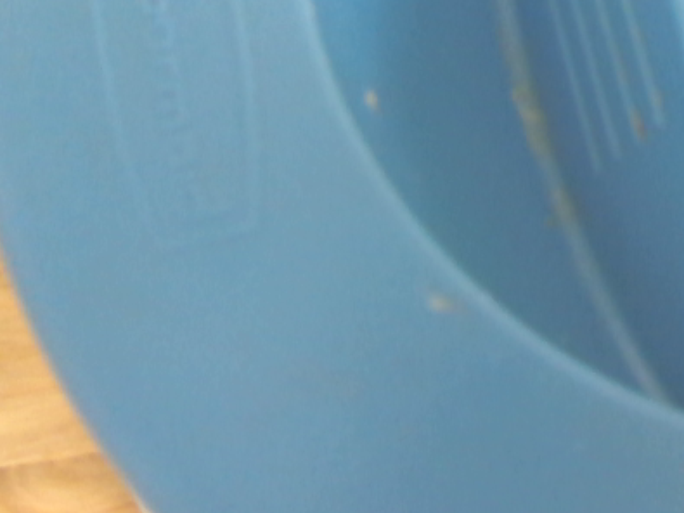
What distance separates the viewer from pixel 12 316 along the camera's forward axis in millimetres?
317

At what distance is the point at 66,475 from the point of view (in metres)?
0.31

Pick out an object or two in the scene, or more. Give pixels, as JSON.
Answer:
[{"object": "blue lid", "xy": [433, 248]}]

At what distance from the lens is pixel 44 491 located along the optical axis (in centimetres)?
30.8

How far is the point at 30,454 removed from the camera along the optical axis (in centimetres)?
30.9

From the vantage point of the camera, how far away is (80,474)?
31.0 centimetres
